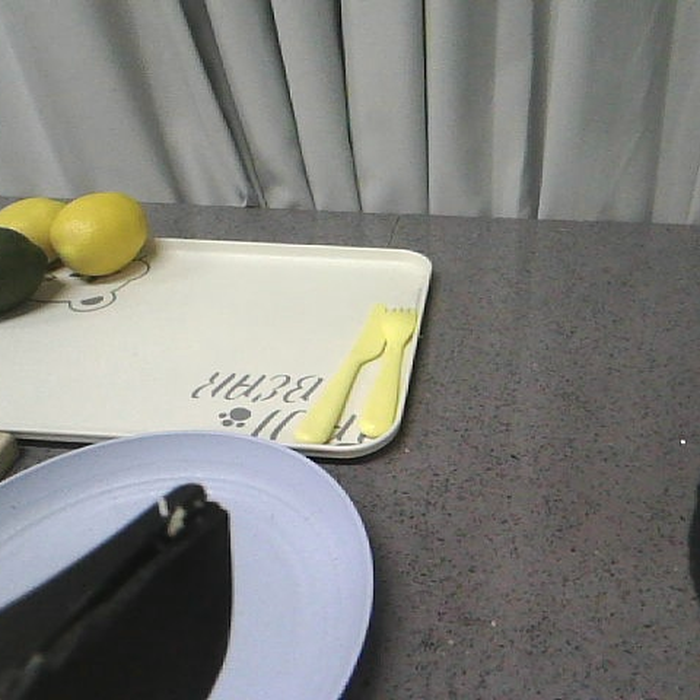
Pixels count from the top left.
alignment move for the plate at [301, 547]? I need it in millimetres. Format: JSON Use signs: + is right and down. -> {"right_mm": -76, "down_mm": 162}
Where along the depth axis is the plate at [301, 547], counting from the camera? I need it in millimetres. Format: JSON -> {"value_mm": 370}
